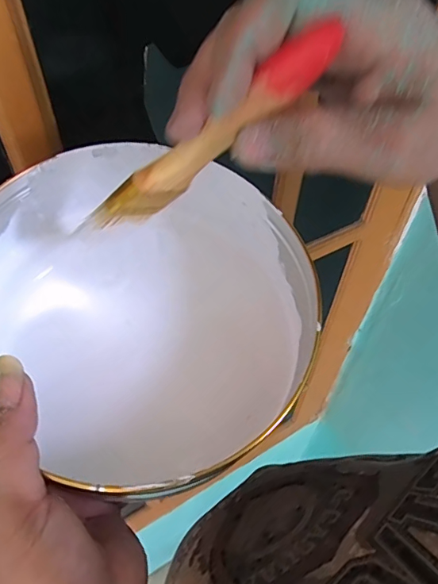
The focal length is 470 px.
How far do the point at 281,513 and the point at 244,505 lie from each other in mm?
45

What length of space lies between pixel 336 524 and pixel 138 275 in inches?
7.21

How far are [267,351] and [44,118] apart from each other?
0.195 m

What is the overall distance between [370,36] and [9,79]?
195 millimetres

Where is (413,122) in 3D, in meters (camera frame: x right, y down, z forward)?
(0.068, -0.059, 0.163)

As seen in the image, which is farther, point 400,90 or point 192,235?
point 192,235

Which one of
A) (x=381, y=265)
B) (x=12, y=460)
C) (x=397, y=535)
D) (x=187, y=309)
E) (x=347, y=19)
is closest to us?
(x=347, y=19)

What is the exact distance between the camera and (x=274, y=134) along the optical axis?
0.172 metres

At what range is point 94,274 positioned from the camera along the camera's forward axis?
0.992 feet

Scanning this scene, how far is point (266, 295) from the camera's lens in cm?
30.7

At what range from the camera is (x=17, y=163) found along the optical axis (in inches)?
11.47

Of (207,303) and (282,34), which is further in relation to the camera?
(207,303)

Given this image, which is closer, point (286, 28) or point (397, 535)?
point (286, 28)

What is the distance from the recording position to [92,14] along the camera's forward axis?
1.840 ft

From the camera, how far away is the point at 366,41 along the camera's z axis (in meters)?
0.150

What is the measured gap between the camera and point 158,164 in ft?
0.667

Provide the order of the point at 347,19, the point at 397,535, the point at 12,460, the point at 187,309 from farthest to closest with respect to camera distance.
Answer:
the point at 187,309 → the point at 397,535 → the point at 12,460 → the point at 347,19

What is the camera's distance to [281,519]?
27.0cm

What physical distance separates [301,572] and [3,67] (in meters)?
0.293

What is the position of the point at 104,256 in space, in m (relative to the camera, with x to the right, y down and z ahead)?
(-0.076, -0.023, 0.308)

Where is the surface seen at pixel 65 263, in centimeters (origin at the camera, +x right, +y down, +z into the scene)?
(-10.0, -1.9, 30.3)

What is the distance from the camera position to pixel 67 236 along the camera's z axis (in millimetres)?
312

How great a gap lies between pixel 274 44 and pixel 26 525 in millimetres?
193
